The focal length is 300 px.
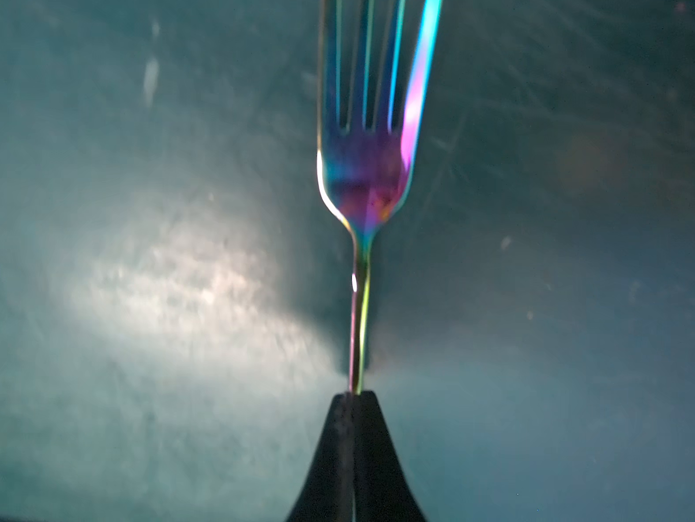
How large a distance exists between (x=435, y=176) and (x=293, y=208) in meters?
0.039

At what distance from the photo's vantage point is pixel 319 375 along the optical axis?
0.343 ft

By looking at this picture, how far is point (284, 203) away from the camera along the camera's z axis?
0.080m

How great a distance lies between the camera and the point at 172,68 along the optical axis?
66mm

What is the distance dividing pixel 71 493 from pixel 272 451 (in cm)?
8.3

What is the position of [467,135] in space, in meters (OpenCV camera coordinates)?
(0.031, -0.030, 0.076)

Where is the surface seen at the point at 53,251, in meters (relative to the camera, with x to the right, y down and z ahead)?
(-0.081, -0.002, 0.081)

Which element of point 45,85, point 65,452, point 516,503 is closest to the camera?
point 45,85

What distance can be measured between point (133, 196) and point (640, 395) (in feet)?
0.618

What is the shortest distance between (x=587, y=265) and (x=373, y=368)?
7.5cm

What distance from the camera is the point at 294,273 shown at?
0.290 ft

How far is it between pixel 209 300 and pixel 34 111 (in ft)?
0.192

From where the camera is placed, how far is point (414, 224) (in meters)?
0.085

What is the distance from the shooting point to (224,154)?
0.243 feet

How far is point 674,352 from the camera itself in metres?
0.112

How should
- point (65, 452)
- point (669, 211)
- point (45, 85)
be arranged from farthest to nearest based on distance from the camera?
1. point (65, 452)
2. point (669, 211)
3. point (45, 85)

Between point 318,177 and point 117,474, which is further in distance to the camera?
point 117,474

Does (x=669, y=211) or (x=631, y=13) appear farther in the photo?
(x=669, y=211)

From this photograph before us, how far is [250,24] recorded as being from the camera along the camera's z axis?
0.064 metres

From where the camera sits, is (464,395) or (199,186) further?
(464,395)

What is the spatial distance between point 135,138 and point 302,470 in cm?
12.4

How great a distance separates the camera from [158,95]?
0.223 ft

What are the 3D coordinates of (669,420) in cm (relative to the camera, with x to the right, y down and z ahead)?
(13.4, 6.2, 12.7)
